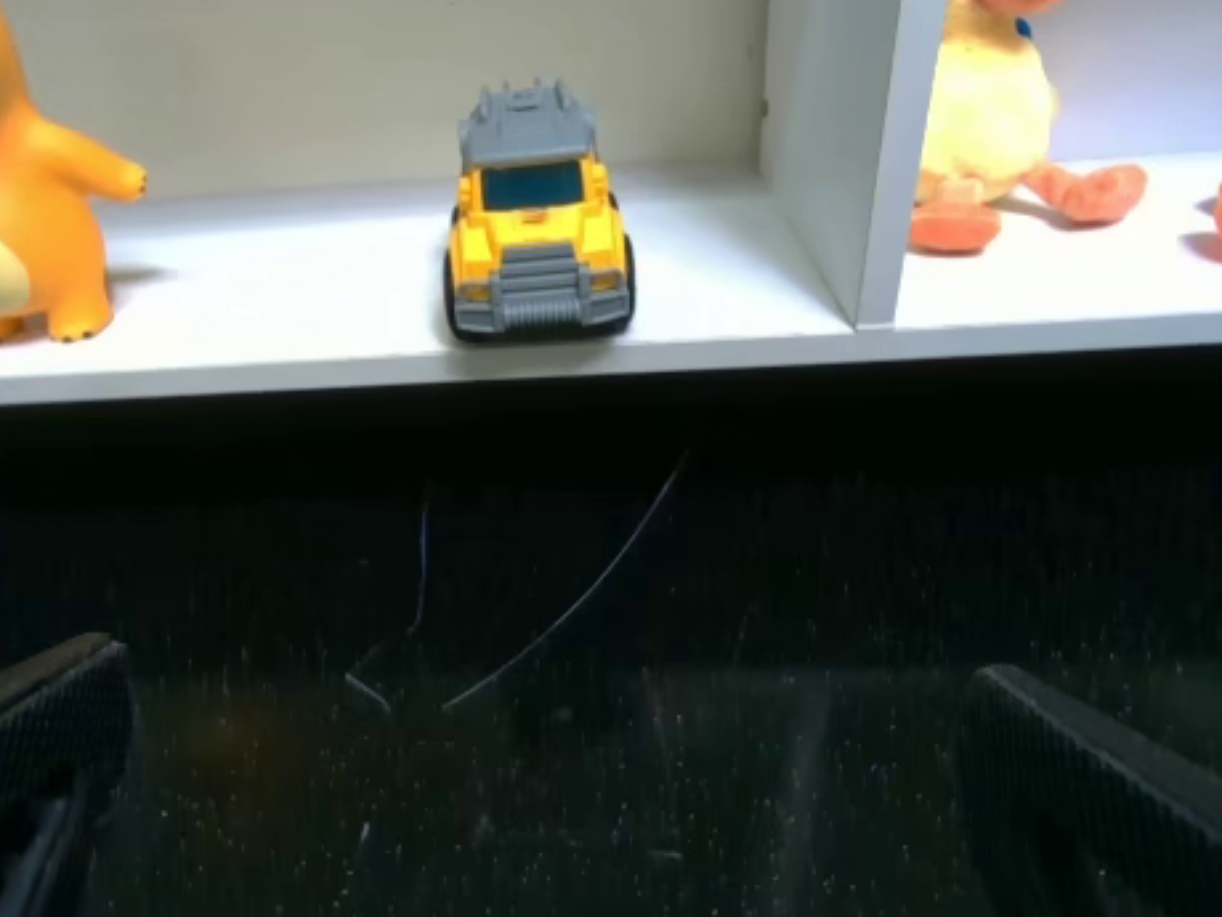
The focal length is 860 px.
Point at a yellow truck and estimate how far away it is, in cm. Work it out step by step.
Pixel: (540, 213)
Endpoints: (452, 215), (616, 205)
Apparent span = sqrt((616 - 452)^2 + (215 - 205)^2) = 164 px
True span ≈ 5.3 cm
Distance = focal length * true span / apparent span = 860 * 5.3 / 164 = 27.8 cm
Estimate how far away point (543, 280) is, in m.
0.266
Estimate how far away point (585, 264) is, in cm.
26.5
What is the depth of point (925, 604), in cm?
30.5
